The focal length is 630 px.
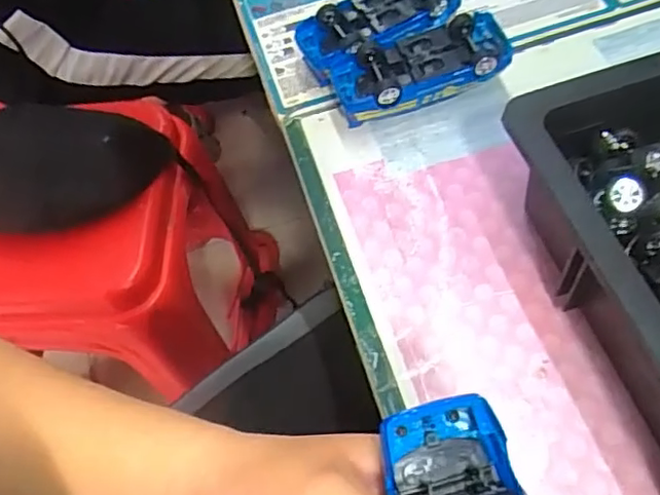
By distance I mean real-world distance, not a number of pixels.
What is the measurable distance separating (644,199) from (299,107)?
0.27m

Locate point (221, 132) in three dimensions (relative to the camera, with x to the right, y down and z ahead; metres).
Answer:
(-0.250, -0.265, 1.446)

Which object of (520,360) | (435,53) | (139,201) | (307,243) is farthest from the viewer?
(307,243)

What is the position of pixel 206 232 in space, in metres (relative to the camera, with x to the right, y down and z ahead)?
(-0.237, -0.029, 1.202)

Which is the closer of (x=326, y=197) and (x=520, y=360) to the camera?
(x=520, y=360)

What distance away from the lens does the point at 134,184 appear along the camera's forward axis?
0.70 metres

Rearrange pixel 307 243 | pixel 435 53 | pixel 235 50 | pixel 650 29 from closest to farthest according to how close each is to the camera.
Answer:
1. pixel 435 53
2. pixel 650 29
3. pixel 235 50
4. pixel 307 243

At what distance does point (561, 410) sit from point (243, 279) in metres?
0.77

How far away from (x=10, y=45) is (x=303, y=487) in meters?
0.79

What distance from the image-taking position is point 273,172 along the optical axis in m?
1.41

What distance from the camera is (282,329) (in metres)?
0.56

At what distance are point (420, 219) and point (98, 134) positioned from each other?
0.41m

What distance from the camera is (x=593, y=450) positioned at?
363 millimetres

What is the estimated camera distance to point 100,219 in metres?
0.70

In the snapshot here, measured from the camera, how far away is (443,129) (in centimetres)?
48.9

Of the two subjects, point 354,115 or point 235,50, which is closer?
point 354,115

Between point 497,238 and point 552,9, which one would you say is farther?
point 552,9

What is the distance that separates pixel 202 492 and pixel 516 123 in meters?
0.26

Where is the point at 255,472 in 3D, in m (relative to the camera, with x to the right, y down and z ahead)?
(-0.031, 0.094, 0.264)

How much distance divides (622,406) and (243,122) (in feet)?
3.83

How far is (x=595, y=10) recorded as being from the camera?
56.3 centimetres

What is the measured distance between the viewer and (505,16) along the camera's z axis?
21.87 inches

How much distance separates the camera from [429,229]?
0.44 m
